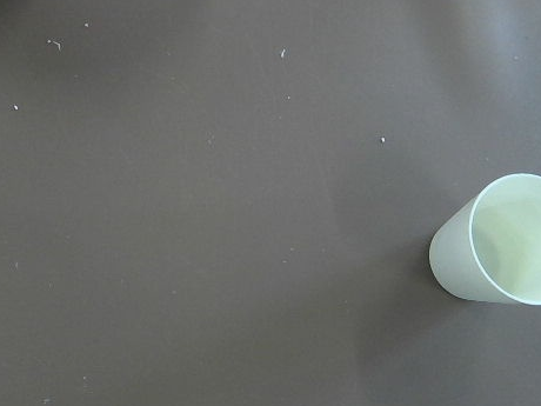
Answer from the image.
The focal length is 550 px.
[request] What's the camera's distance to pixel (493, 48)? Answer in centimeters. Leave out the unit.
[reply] 44.3
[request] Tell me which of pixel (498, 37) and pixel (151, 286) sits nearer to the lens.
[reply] pixel (151, 286)
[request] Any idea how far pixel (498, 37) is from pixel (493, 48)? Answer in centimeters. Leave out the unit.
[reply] 1.3
